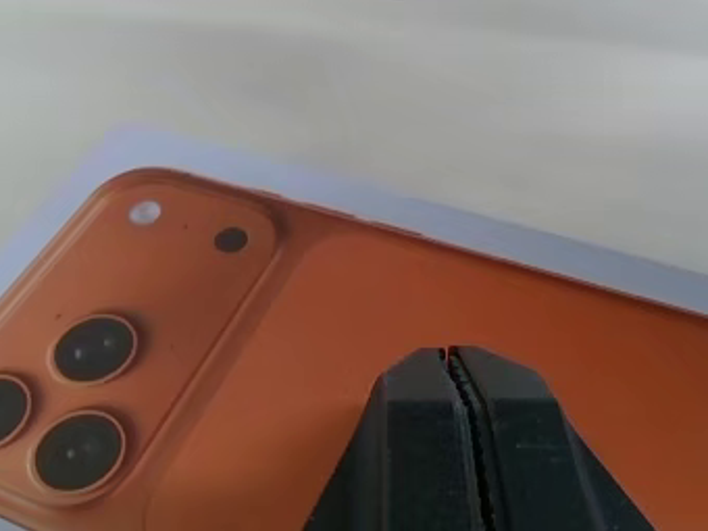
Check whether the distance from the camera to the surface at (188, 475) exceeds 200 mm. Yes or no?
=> No.
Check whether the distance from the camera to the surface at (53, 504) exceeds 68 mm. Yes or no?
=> Yes.
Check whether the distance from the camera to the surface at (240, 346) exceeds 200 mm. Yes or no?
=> No.
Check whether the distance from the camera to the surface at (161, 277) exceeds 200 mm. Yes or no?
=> No.
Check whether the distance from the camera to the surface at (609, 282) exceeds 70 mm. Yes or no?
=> Yes.
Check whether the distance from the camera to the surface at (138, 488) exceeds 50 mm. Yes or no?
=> Yes.
